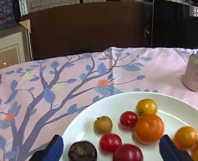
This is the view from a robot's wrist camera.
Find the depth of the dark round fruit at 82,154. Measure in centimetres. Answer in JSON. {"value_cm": 16.3}
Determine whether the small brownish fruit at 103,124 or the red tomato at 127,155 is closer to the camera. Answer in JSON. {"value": "red tomato"}
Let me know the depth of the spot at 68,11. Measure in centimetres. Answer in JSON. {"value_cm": 89.4}
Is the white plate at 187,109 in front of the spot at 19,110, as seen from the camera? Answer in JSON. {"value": true}
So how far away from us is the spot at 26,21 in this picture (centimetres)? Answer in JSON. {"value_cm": 85.1}
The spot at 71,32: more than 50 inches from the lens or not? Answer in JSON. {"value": false}
